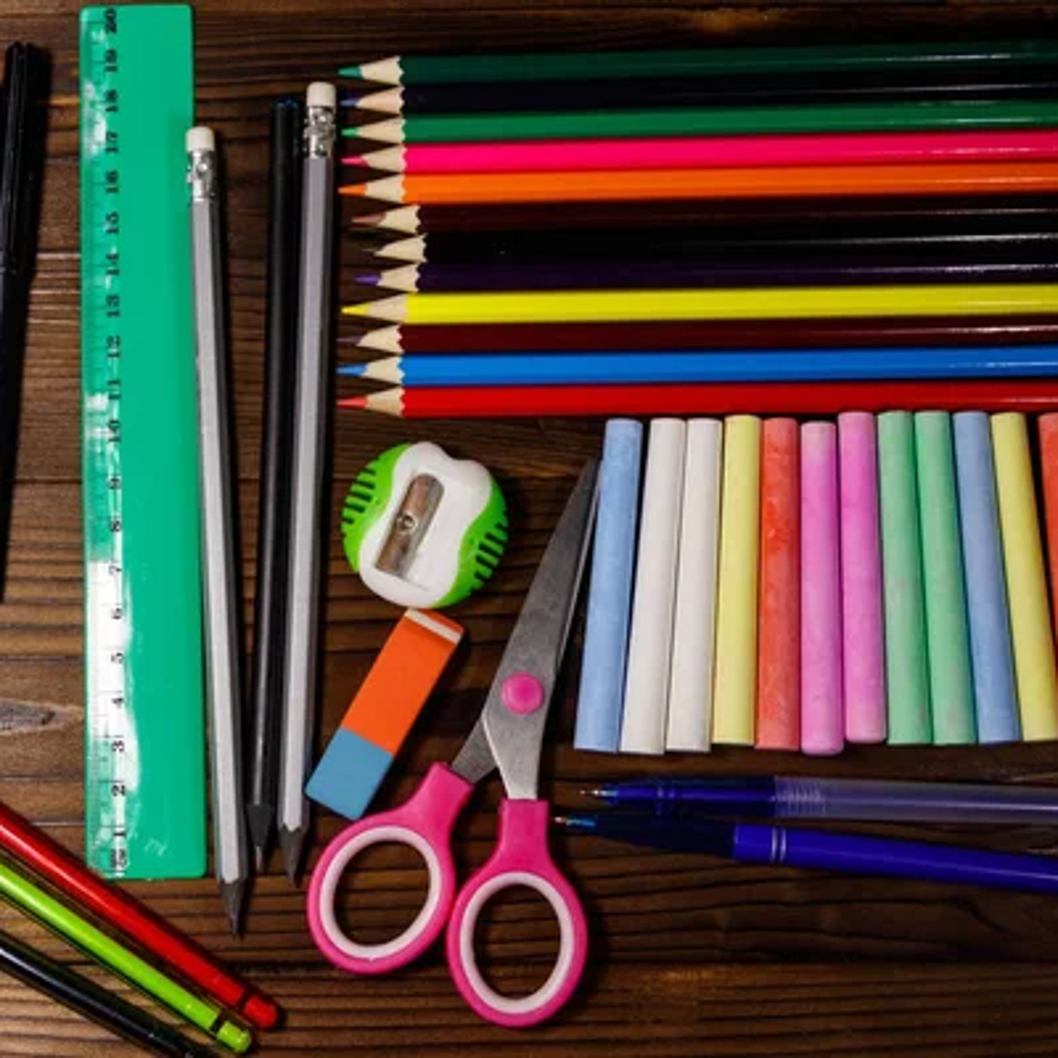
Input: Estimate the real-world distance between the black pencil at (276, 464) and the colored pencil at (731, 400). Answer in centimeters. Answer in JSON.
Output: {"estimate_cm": 10.7}
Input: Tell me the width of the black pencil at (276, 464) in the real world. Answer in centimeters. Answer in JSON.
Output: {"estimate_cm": 0.7}
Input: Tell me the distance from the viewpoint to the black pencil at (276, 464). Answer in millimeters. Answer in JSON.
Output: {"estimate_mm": 549}
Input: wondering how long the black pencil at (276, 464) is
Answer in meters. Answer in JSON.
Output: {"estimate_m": 0.179}
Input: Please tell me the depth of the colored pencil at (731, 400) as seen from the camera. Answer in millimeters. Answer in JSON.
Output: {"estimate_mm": 550}
